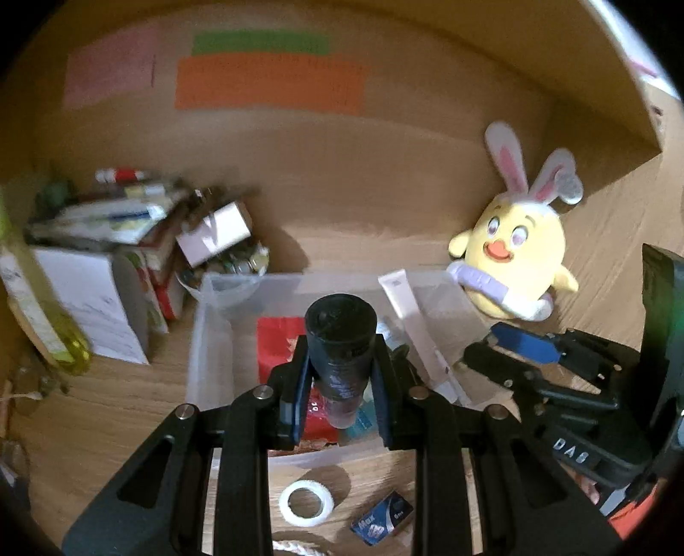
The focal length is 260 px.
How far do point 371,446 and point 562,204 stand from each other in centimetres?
42.0

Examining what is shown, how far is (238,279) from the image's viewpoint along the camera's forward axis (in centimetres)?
22.5

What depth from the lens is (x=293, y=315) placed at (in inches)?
10.63

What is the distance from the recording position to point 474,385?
253mm

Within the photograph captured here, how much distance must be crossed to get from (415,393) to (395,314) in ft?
0.594

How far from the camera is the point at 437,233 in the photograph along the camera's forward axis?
393 millimetres

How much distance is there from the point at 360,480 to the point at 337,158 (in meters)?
0.331

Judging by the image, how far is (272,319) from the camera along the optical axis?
0.782ft

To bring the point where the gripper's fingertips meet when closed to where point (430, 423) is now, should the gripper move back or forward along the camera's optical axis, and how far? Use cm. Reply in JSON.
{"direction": "back", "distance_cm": 6.7}

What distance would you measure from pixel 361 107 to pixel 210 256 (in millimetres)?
230

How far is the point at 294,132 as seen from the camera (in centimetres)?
25.6

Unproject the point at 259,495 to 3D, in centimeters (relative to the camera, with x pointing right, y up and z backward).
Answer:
(-1.8, -4.8, -4.1)

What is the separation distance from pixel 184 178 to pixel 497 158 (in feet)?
1.358

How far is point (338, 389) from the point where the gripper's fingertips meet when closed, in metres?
0.030

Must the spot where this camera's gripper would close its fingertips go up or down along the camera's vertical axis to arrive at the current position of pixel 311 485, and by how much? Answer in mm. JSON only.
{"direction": "down", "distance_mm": 114}

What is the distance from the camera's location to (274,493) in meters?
0.150

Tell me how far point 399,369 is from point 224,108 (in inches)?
11.32

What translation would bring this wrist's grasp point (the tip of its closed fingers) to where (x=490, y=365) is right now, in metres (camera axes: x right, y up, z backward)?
(0.091, -0.019, -0.005)

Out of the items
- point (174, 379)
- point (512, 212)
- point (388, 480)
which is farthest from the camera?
point (512, 212)

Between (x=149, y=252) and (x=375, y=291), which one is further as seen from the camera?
(x=375, y=291)

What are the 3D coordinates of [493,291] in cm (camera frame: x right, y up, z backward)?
(18.7, -1.7, -28.5)

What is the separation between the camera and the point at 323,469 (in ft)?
0.571

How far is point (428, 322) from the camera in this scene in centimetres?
31.2

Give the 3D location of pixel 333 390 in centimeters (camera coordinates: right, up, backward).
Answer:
(-0.4, -4.8, -10.4)

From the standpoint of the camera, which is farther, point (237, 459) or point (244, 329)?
point (244, 329)

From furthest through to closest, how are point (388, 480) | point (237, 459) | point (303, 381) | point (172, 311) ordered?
point (172, 311) → point (388, 480) → point (303, 381) → point (237, 459)

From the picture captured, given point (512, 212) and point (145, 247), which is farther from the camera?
point (512, 212)
